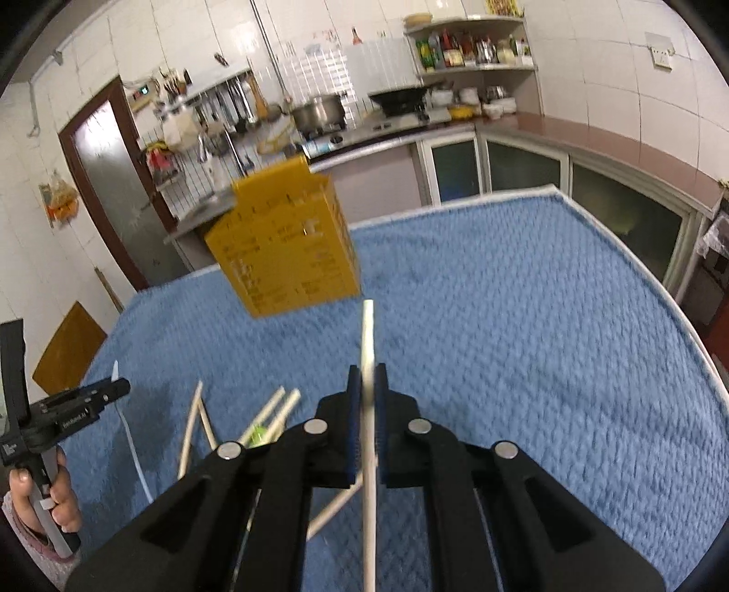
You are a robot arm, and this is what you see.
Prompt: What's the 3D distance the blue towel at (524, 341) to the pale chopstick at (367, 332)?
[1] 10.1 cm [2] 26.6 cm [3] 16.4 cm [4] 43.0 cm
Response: [3]

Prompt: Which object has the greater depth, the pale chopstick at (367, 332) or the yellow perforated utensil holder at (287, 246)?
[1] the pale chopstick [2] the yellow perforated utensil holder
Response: [2]

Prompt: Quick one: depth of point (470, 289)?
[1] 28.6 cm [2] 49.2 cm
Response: [1]

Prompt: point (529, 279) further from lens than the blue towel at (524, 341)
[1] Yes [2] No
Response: [1]

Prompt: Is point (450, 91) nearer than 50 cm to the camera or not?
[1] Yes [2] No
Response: [2]

